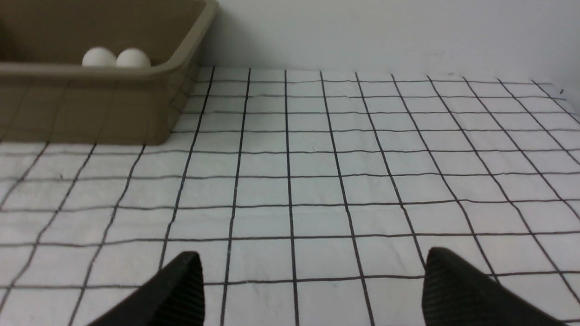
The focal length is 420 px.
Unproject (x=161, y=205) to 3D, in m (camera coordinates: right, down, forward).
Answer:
(-0.110, 0.037, 0.362)

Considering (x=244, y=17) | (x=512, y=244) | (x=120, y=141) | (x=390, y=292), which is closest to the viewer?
(x=390, y=292)

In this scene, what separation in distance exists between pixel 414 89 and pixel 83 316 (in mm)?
455

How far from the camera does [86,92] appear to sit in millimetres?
385

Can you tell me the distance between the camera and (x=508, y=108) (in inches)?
20.47

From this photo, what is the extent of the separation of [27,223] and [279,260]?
20.7cm

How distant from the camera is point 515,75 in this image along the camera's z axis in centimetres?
59.1

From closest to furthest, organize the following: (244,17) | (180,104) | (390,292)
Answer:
(390,292)
(180,104)
(244,17)

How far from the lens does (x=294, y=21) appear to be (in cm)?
56.2

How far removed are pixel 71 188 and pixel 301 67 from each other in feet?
1.121

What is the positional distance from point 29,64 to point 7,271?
176 mm

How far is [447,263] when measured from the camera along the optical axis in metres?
0.103

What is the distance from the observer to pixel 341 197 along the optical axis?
0.374m

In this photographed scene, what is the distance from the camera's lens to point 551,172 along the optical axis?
16.16 inches

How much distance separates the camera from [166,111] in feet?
1.369

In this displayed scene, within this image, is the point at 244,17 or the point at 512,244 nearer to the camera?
the point at 512,244

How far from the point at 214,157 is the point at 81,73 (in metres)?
0.136

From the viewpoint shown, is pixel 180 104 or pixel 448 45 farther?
pixel 448 45

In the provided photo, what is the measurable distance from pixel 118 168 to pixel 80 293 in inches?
5.62

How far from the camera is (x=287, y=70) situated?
602mm

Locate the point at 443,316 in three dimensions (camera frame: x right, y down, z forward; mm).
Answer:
(38, 38, 103)

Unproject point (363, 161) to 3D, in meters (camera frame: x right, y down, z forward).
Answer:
(0.073, -0.002, 0.421)

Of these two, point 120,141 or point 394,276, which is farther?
point 120,141
